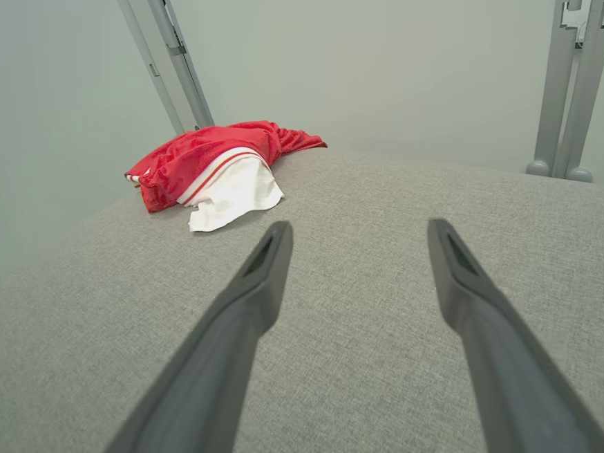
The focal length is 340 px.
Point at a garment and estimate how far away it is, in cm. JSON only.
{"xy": [210, 166], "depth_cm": 40.2}
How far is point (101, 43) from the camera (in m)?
0.870
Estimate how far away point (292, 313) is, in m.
0.247
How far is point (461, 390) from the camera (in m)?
0.185
